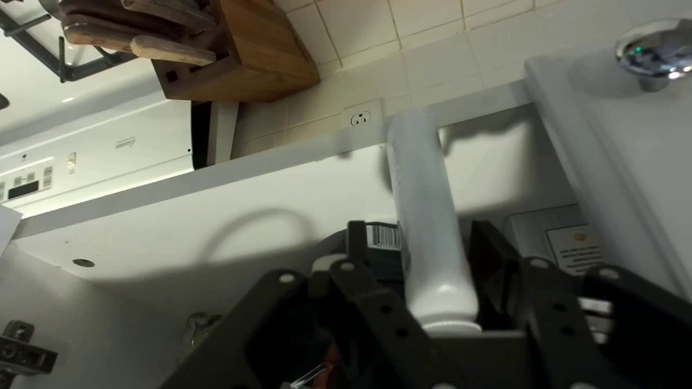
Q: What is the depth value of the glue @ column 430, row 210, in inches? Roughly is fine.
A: 6
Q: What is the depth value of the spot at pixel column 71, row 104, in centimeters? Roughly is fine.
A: 78
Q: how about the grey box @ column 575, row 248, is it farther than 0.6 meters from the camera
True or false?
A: false
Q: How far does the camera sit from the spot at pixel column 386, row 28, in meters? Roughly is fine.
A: 0.69
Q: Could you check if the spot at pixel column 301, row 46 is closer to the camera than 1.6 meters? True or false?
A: true
